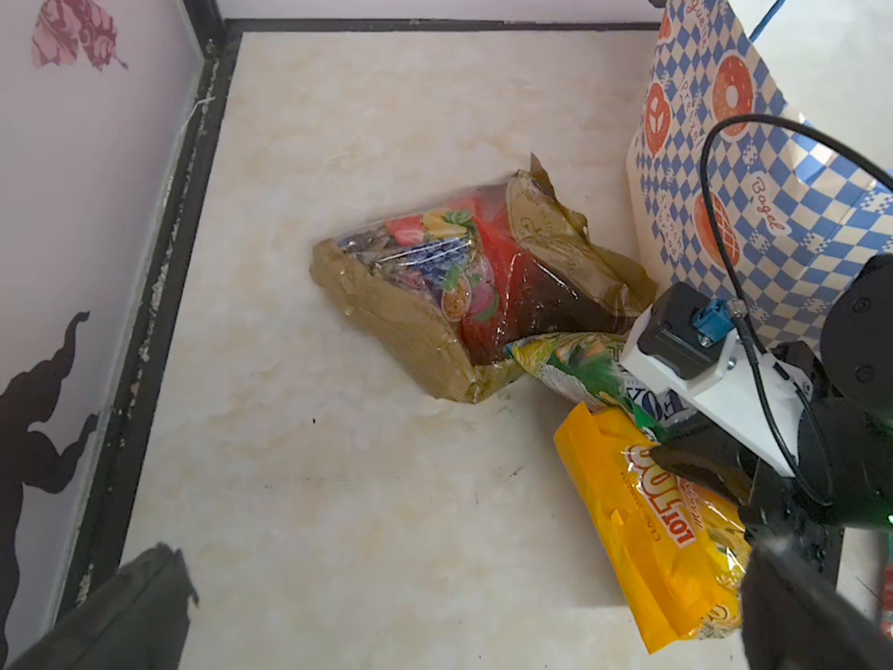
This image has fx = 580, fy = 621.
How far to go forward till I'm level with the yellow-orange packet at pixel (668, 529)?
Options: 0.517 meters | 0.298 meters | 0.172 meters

0.172 meters

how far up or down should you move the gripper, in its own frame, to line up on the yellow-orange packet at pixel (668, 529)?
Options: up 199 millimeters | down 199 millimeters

down 199 millimeters

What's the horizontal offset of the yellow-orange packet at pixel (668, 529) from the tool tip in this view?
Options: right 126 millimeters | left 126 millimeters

right 126 millimeters

